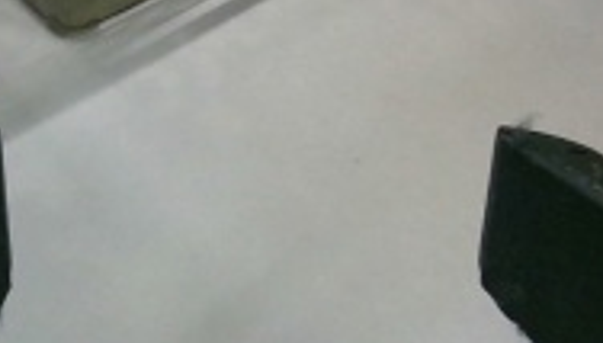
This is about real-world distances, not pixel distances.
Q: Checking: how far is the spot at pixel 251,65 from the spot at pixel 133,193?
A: 68 mm
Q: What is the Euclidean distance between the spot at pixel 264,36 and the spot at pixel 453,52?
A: Straight line: 70 mm.
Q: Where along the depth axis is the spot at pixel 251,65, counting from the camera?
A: Somewhere near 240 mm.
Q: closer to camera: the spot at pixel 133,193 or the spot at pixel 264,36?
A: That would be the spot at pixel 133,193.
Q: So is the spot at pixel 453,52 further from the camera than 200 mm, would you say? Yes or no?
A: Yes.
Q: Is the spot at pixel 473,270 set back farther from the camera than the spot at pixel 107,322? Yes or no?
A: Yes.
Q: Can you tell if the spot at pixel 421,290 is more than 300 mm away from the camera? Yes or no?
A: No.
